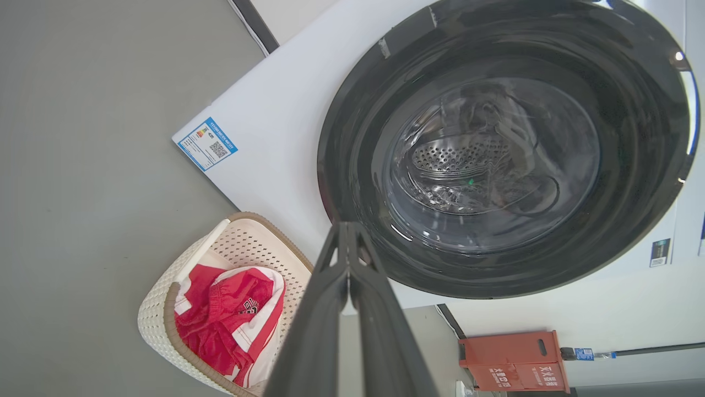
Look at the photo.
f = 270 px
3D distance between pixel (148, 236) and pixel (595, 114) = 0.681 m.
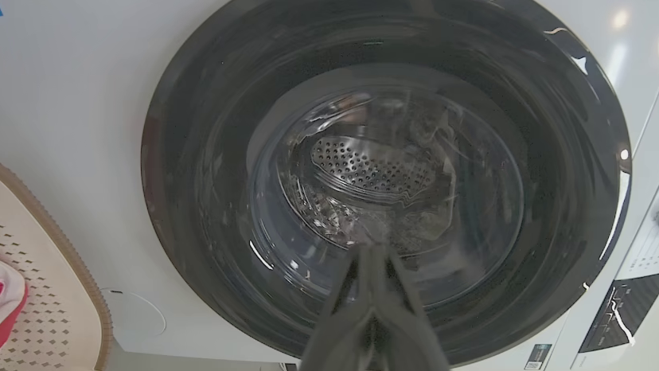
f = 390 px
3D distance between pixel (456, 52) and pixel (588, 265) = 0.283 m.
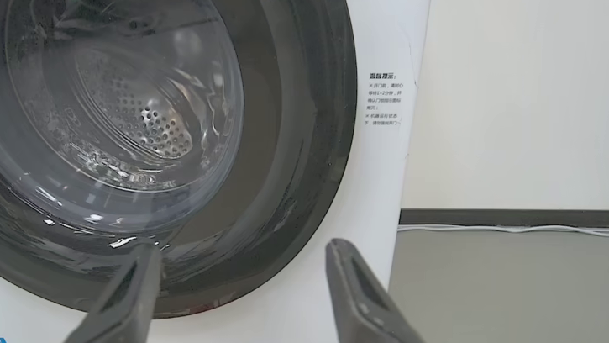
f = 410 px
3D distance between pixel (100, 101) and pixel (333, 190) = 0.272 m.
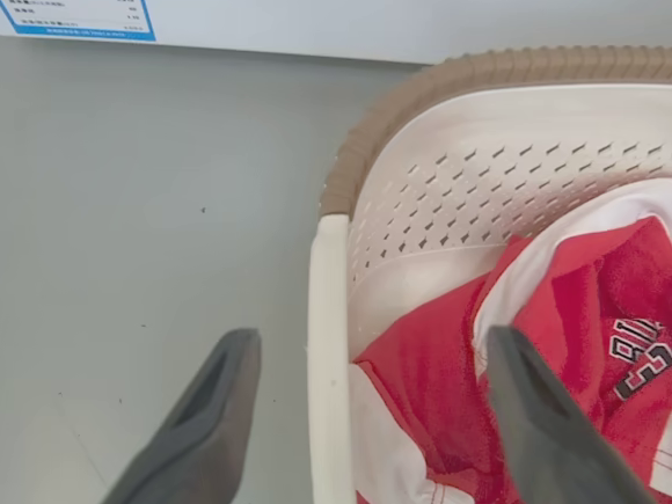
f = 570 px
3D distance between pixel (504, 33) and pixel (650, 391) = 0.199 m.
